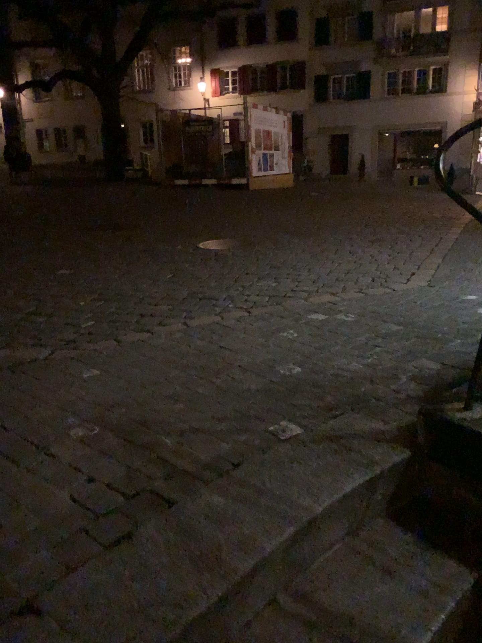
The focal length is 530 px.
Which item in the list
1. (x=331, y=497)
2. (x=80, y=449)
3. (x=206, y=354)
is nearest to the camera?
(x=331, y=497)

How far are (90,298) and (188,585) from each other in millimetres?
2882

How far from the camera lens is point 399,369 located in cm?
224

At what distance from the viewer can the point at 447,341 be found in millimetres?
2490

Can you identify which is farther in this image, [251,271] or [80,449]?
[251,271]

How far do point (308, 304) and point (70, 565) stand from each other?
2.37 meters

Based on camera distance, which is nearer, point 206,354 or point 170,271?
point 206,354

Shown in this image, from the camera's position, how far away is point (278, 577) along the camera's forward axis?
4.35 feet

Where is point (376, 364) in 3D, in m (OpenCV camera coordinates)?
(0.59, 0.22, 2.32)

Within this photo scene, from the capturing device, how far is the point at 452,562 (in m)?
1.45

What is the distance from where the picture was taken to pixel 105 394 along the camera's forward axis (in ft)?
7.10

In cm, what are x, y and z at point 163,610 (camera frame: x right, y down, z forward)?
(-16, 61, 110)

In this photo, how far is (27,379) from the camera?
7.83 feet

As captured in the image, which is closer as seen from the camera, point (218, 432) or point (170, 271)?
point (218, 432)

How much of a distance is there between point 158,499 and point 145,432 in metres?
0.40

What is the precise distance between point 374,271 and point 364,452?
8.52ft

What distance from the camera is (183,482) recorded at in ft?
5.02

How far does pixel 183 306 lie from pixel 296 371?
1.34 meters

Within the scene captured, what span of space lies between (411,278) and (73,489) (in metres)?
2.91

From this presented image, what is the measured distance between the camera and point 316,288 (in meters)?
3.70

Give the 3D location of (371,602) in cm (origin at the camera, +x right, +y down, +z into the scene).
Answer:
(32, 71, 131)

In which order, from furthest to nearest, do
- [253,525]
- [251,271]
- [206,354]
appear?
[251,271], [206,354], [253,525]

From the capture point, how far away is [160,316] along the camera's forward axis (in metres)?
3.28
